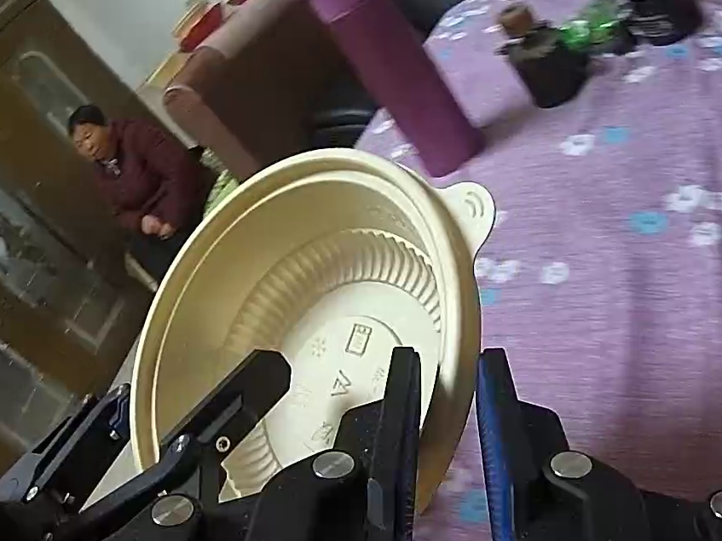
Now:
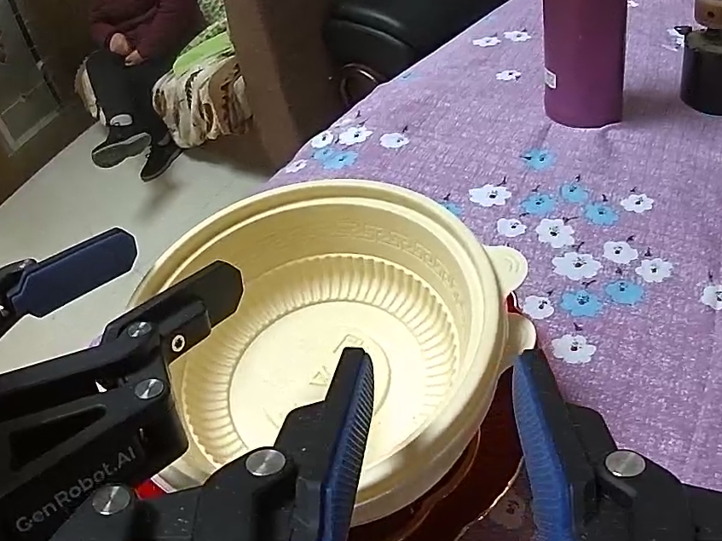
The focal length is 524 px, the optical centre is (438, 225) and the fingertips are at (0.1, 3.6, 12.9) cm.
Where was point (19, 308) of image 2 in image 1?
[123, 432]
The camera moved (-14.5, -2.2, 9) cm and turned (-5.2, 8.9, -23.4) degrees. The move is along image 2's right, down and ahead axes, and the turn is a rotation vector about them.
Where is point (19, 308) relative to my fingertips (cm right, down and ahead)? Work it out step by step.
Match in image 1: (123, 432)
Lens distortion: too large to triangulate
Estimated depth ≈ 14.0 cm
Right of the camera ≈ -14.8 cm
Down from the camera ≈ 2.9 cm
From the fingertips = (right, down, depth) - fingertips = (-14.8, 2.9, 14.0) - (0.1, 3.6, 12.9) = (-14.9, -0.7, 1.1) cm
Between the fingers? no
